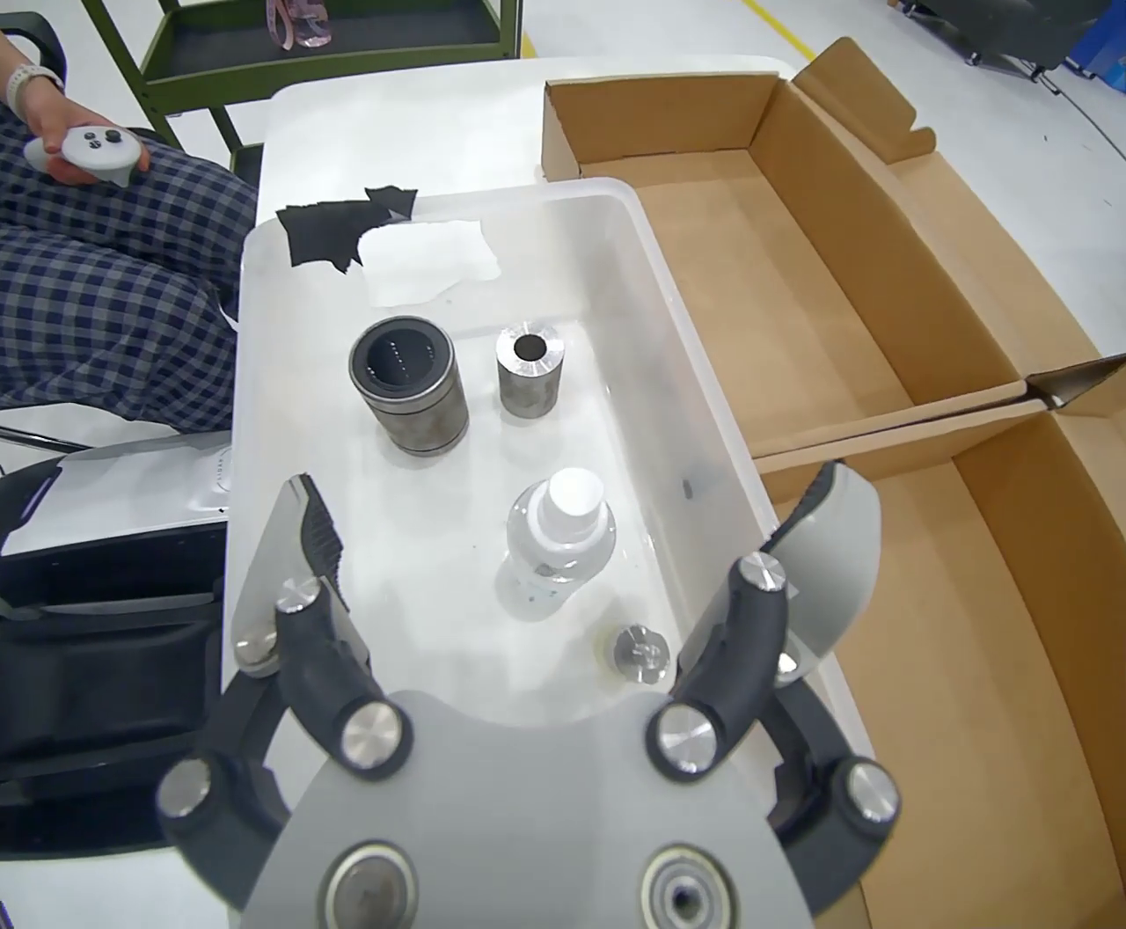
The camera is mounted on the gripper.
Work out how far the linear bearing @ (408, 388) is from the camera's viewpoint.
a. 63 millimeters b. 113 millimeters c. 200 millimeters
c
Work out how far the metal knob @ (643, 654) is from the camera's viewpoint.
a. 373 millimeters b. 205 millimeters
b
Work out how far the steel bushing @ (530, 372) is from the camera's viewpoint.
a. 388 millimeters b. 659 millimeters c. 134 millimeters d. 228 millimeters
d
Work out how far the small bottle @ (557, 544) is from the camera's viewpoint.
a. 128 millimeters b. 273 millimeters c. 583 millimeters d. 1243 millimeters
a
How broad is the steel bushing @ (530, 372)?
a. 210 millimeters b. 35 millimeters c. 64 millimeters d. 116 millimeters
b
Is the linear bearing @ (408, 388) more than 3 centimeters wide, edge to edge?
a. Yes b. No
a
